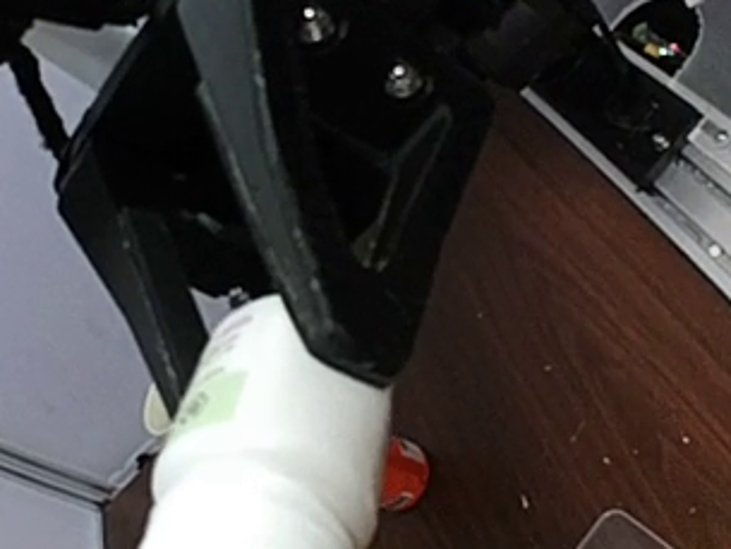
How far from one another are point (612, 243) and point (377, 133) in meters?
0.435

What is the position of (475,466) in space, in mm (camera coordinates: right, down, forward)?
(79, 136, 561)

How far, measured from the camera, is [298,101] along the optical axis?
12.4 cm

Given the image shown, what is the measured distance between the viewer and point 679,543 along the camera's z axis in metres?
0.421

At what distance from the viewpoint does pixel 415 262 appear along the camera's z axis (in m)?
0.127

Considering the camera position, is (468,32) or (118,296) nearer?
(118,296)

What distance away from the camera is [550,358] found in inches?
21.74

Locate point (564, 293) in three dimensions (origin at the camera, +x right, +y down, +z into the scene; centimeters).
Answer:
(14.2, 1.5, 56.7)

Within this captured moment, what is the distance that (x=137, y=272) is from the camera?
142 millimetres

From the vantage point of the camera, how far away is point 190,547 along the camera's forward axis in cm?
8.3

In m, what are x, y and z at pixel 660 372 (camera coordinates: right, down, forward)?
(0.183, 0.063, 0.480)

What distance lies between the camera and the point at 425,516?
1.878 ft

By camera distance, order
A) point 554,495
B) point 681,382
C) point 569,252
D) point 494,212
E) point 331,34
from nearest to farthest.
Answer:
point 331,34 → point 681,382 → point 554,495 → point 569,252 → point 494,212

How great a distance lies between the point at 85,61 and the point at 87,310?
2.381ft

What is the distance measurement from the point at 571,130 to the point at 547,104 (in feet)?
0.149

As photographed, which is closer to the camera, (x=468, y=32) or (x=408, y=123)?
(x=408, y=123)

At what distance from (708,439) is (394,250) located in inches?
14.95

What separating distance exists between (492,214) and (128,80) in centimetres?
52.7

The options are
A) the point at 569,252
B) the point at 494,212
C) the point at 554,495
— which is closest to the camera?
the point at 554,495

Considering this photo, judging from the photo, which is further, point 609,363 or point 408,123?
point 609,363

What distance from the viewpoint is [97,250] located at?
0.500ft

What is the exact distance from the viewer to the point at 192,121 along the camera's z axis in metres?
0.163
